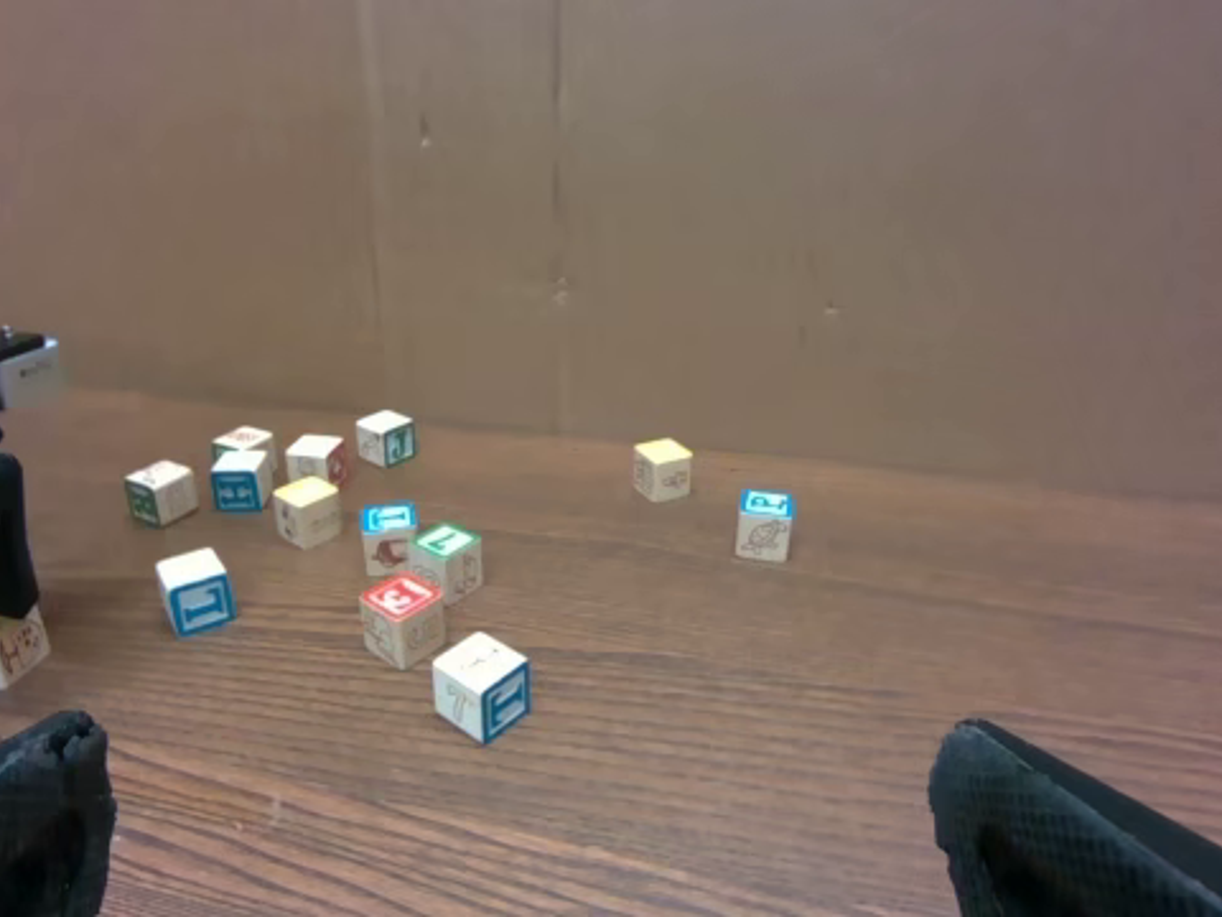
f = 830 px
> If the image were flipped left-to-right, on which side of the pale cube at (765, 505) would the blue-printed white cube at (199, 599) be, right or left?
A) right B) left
A) right
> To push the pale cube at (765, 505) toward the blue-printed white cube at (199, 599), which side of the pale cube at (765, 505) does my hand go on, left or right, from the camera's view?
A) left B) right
B) right
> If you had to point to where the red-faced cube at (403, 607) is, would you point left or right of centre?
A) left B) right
A) left
